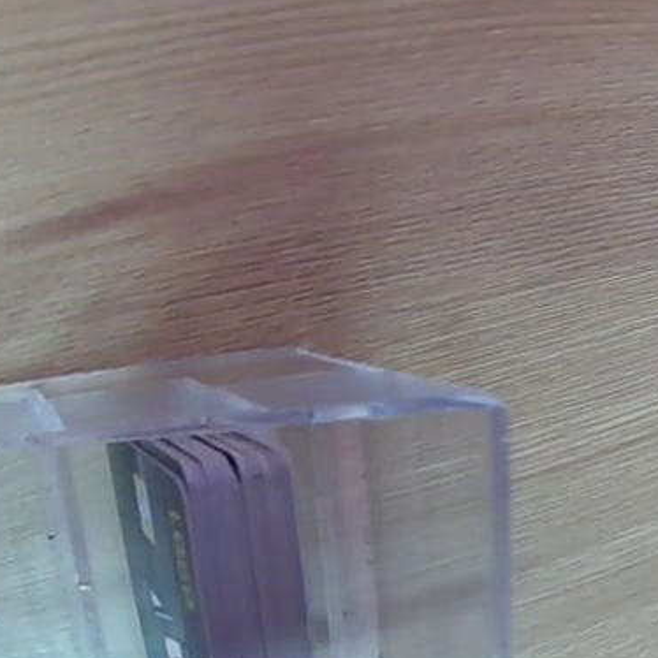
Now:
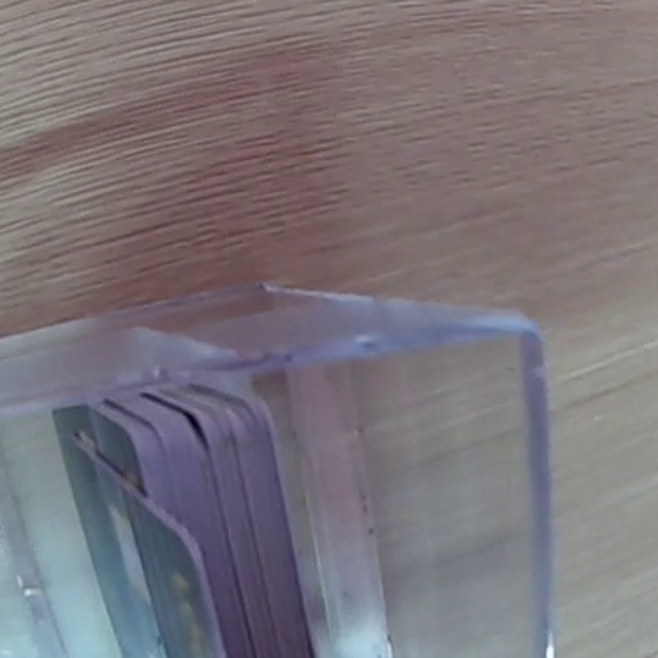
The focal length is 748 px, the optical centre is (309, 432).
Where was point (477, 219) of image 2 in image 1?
[530, 289]
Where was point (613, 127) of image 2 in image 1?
[648, 211]
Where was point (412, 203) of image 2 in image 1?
[476, 274]
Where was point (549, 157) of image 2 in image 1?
[593, 237]
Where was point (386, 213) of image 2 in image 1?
[454, 282]
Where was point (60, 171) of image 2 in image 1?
[179, 229]
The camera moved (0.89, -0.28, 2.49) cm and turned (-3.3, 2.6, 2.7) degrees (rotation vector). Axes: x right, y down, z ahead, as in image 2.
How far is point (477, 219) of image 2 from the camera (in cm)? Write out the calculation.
In image 1: (530, 289)
Lens distortion: too large to triangulate
Depth ≈ 13.9 cm
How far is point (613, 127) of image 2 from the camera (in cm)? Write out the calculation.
In image 1: (648, 211)
Lens distortion: too large to triangulate
Depth ≈ 13.8 cm
